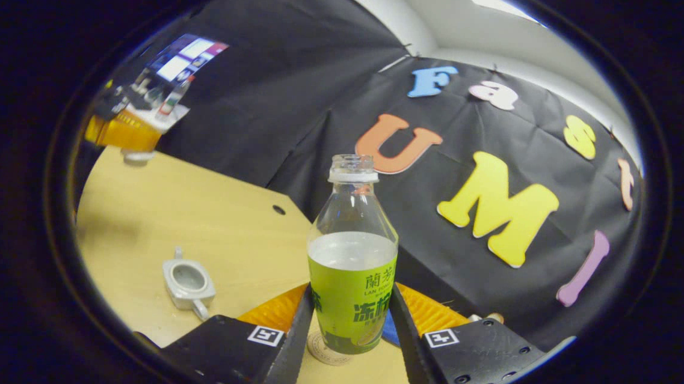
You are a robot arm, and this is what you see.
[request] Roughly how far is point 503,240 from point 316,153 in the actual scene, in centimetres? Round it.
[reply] around 79 centimetres
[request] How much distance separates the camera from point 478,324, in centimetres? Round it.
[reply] around 5 centimetres
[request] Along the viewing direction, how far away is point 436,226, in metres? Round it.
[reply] around 0.57 metres
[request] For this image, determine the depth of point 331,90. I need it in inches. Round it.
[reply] around 34 inches
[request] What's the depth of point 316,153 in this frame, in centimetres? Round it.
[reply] around 83 centimetres
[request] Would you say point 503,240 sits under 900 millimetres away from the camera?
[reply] yep
